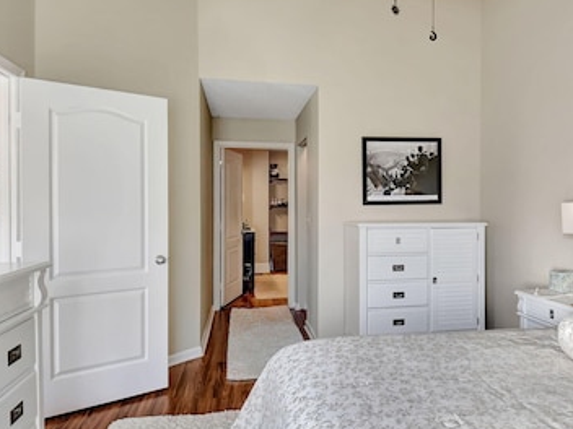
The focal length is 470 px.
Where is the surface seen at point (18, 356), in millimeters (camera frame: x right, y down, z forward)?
(-952, 520, 1852)

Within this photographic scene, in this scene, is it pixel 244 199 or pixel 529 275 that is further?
pixel 244 199

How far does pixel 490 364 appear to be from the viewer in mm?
1482

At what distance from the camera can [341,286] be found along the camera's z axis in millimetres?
3904

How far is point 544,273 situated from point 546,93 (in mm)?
1313

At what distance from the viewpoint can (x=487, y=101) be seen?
3.87m

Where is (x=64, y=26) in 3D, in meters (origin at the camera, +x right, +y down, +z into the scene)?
(-1.43, -1.23, 3.37)

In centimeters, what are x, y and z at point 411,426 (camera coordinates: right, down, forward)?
(30, 51, 109)

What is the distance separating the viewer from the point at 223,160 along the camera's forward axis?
5942 millimetres

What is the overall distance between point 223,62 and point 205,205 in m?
1.47

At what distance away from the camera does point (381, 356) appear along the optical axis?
161 centimetres

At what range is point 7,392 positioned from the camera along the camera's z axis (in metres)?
1.77

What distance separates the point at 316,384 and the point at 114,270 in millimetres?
2135

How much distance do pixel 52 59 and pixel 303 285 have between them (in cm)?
342

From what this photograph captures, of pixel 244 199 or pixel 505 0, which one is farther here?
pixel 244 199

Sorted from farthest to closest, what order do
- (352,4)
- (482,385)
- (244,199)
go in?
(244,199)
(352,4)
(482,385)

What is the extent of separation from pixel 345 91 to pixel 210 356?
248 cm

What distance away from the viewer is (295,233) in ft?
19.1

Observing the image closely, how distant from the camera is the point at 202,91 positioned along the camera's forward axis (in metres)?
4.17

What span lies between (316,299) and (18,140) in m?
2.39

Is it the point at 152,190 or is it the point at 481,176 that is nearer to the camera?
the point at 152,190

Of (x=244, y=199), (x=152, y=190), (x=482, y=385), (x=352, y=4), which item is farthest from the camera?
(x=244, y=199)

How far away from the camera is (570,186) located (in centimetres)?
294
